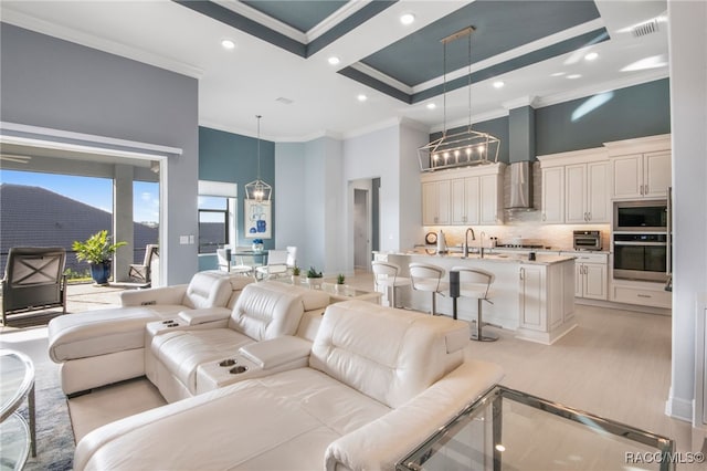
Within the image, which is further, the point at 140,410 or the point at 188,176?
the point at 188,176

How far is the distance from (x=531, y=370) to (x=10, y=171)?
6.22 meters

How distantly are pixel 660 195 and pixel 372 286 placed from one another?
503 cm

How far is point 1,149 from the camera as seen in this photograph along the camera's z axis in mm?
3803

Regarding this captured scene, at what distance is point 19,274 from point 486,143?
6.48 meters

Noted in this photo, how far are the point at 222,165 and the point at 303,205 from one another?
2.22 meters

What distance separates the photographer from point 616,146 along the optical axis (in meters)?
5.24

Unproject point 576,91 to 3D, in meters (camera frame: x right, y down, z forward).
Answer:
(3.95, -2.56, 5.86)

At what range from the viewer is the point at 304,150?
8914 millimetres

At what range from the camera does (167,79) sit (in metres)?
4.59

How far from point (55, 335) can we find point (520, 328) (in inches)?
185

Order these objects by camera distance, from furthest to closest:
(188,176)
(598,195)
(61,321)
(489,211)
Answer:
(489,211)
(598,195)
(188,176)
(61,321)

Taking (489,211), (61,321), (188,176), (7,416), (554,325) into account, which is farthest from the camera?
(489,211)

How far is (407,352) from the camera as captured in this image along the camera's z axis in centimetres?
165

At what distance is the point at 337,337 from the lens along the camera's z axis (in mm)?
2021

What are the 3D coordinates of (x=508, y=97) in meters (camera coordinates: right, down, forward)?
(2.90, -2.57, 6.17)

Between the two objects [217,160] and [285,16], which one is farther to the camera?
[217,160]

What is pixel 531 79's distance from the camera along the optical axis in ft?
17.7

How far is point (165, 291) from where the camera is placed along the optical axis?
3.94 metres

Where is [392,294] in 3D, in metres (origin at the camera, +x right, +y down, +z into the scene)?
(0.58, 0.87, 4.86)

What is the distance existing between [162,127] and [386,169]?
4596 millimetres

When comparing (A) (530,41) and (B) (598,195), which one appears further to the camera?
(B) (598,195)

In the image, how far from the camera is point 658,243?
15.9 ft
